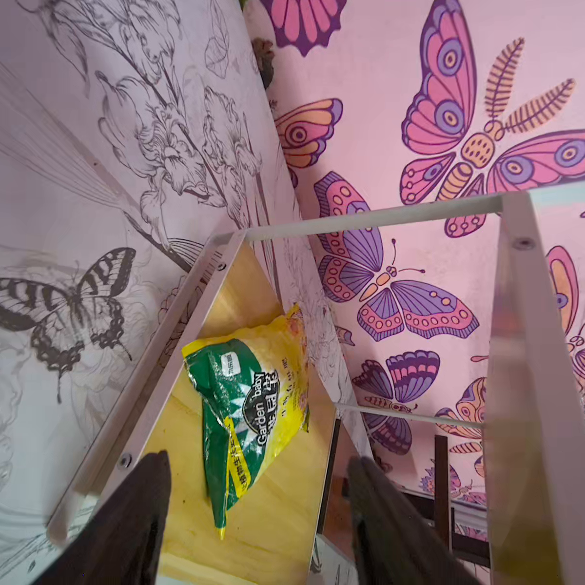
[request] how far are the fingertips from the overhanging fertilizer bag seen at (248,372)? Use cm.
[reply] 11.5 cm.
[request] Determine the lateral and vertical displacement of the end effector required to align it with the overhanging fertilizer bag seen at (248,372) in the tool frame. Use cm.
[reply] 0.8 cm to the left and 5.2 cm down.
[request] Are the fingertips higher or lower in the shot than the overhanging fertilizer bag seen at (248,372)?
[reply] Lower.
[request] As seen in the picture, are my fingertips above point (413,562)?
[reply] Yes.
